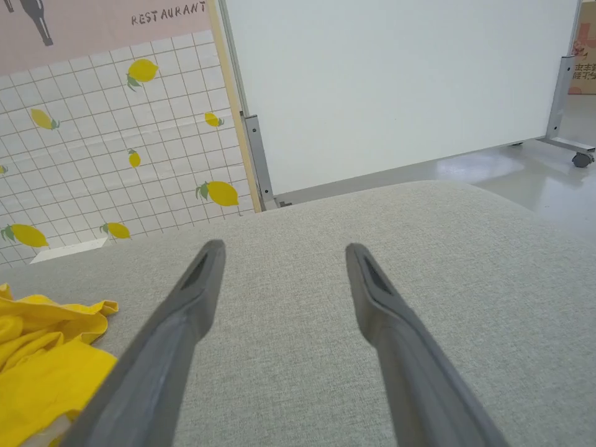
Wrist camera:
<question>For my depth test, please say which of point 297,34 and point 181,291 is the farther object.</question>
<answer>Point 297,34 sits farther back.</answer>
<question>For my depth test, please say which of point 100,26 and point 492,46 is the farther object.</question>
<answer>Point 492,46 sits farther back.</answer>
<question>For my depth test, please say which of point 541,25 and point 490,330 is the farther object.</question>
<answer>Point 541,25 sits farther back.</answer>
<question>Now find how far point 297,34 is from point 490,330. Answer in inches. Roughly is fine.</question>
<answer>36 inches</answer>
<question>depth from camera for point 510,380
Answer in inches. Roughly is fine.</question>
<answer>7 inches, roughly.</answer>
